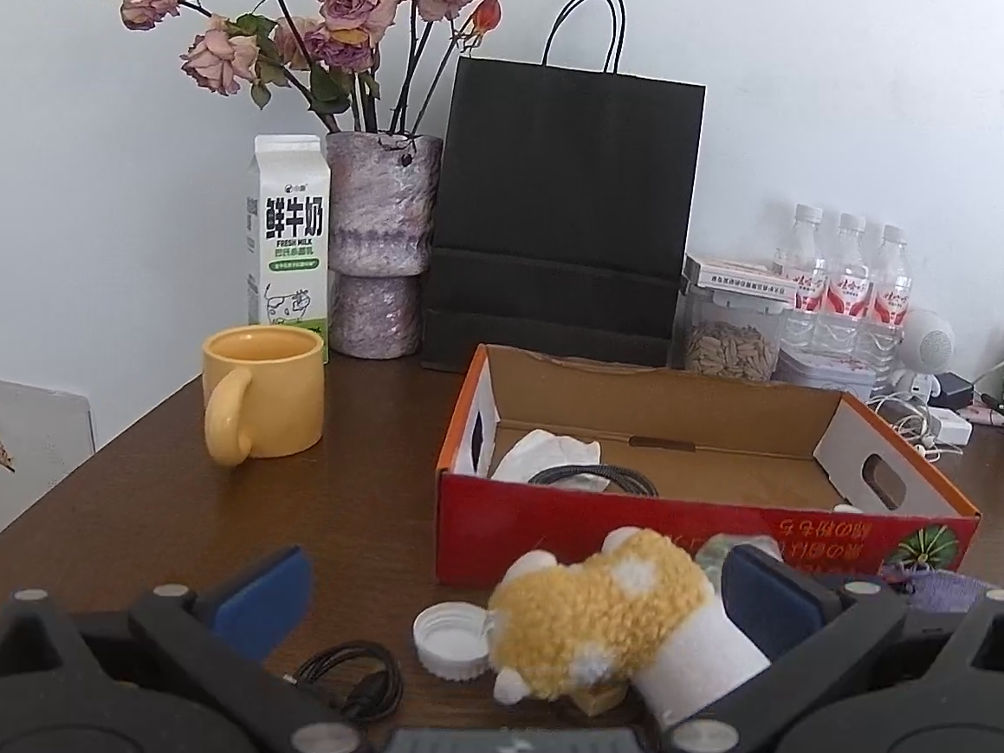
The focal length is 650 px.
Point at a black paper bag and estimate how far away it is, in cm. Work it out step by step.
Pixel: (566, 182)
Edges: (441, 173), (690, 206)
Size in pixels = √((690 - 441)² + (206 - 173)²) = 251 px
Real size ≈ 25.2 cm
Depth = focal length × real size / size in pixels = 650 × 25.2 / 251 = 65.3 cm
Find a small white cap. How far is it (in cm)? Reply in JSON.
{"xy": [450, 644], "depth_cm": 28.2}
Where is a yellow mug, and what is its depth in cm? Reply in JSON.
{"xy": [262, 373], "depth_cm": 43.1}
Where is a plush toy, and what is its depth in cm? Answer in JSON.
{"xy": [638, 616], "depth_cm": 25.2}
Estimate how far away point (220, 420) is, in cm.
39.0
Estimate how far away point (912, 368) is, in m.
0.721
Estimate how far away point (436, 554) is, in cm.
34.0
